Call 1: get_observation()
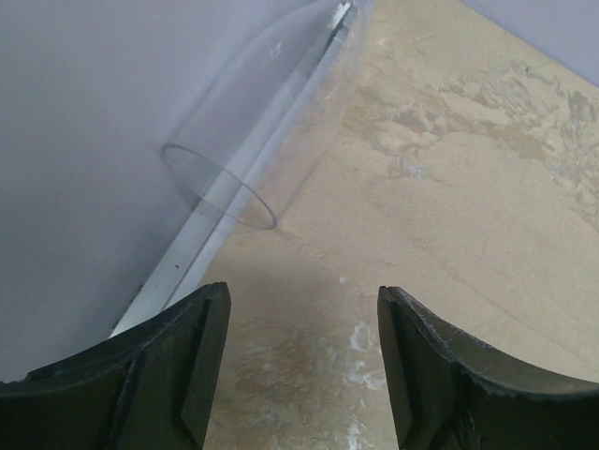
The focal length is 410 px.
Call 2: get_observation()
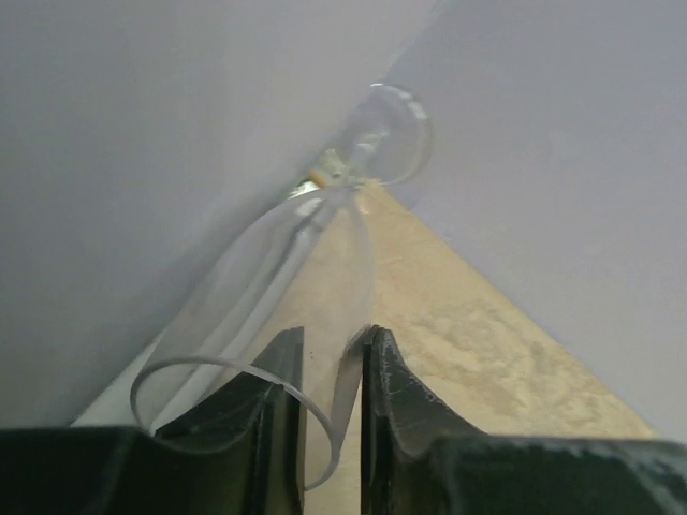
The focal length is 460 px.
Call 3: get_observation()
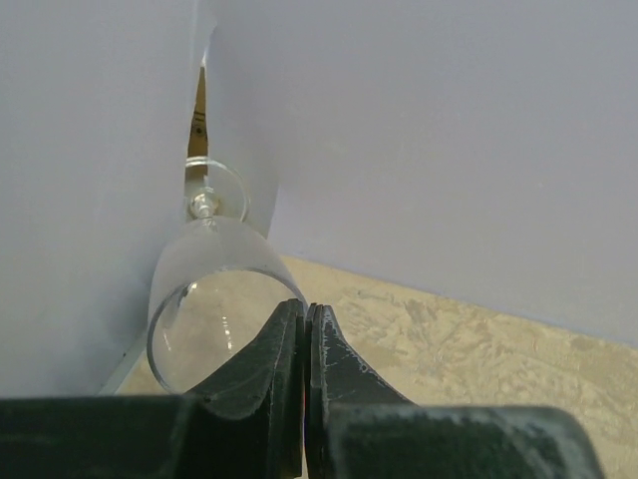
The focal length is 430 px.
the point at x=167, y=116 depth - 25.7 cm
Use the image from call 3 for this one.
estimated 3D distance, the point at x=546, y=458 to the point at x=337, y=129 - 26.4 cm
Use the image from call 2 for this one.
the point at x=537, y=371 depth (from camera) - 27.0 cm
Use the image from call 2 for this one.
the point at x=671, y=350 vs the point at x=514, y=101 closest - The point at x=514, y=101
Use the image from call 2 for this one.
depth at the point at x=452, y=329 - 24.7 cm
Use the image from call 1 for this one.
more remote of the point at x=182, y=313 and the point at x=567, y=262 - The point at x=567, y=262
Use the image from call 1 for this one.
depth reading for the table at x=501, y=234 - 21.3 cm
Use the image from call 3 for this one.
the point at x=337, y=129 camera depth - 27.9 cm
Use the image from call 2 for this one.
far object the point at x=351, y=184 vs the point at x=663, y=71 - The point at x=351, y=184
